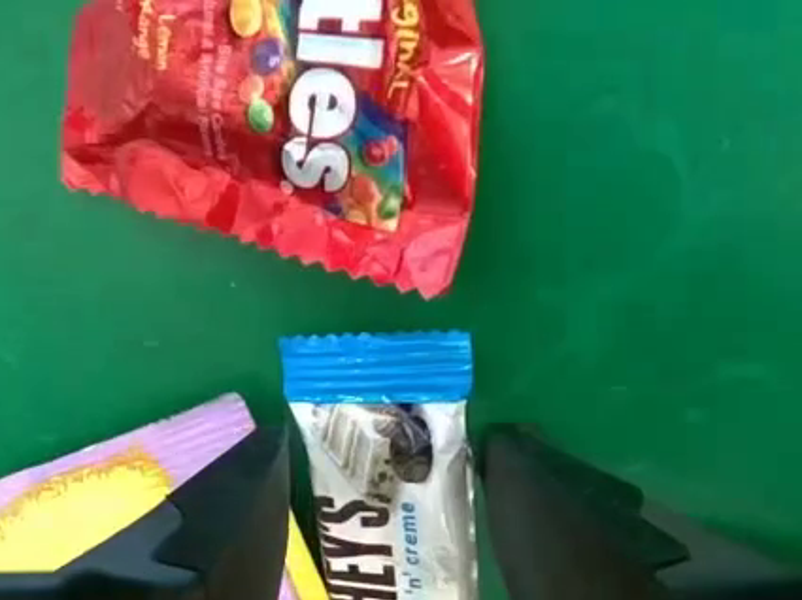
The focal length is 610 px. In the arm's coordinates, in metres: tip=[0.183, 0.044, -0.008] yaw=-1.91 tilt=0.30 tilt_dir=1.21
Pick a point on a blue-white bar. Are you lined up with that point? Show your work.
Blue-white bar: at (380, 493)
Spot straight below the gripper: (392, 443)
Error right in the image ≈ 0.001 m
Error up in the image ≈ -0.003 m
Image right, in the arm's axes = (cos(yaw), sin(yaw)) = (cos(-1.91), sin(-1.91)) = (-0.333, -0.943)
Image up, in the arm's axes = (-sin(yaw), cos(yaw)) = (0.943, -0.333)
Move = error right * image right + error up * image up = 0.001 * (-0.333, -0.943) + (-0.003) * (0.943, -0.333) = (-0.003, 0.000) m
Goal = tip + move = (0.183, 0.044) + (-0.003, 0.000) = (0.180, 0.044) m
Length of the move = sqrt((-0.003)^2 + 0.000^2) = 0.003 m
Lined up (within 0.02 m)? 0.003 < 0.02, so yes
